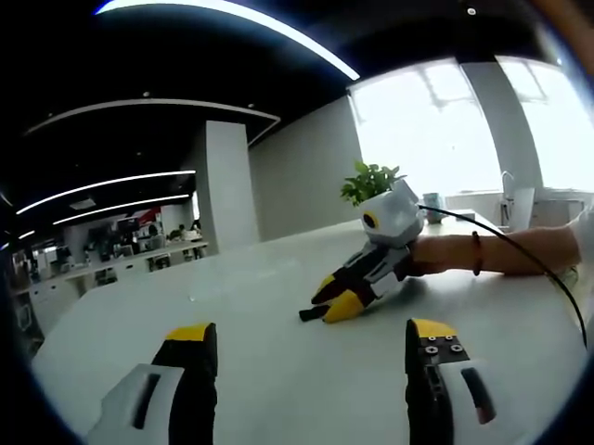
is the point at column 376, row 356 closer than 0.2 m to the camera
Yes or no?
Yes
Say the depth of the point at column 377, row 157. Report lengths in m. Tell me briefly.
About 2.18 m.
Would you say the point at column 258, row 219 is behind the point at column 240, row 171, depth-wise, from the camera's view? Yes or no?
Yes
